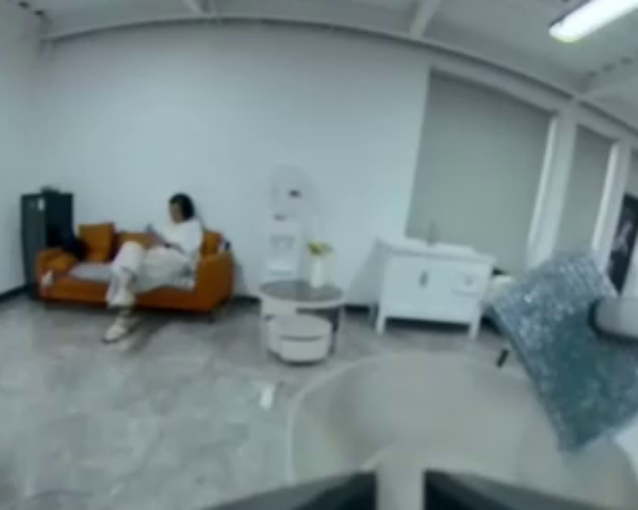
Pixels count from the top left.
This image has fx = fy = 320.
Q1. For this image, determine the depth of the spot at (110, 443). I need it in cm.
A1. Approximately 113.3 cm

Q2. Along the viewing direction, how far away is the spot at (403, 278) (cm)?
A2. Approximately 251.2 cm

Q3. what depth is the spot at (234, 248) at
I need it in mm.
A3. Approximately 2950 mm

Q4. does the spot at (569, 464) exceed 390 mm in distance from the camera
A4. No

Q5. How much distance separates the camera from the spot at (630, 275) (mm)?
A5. Approximately 2811 mm

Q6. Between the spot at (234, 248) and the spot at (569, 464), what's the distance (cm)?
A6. Approximately 294.3 cm

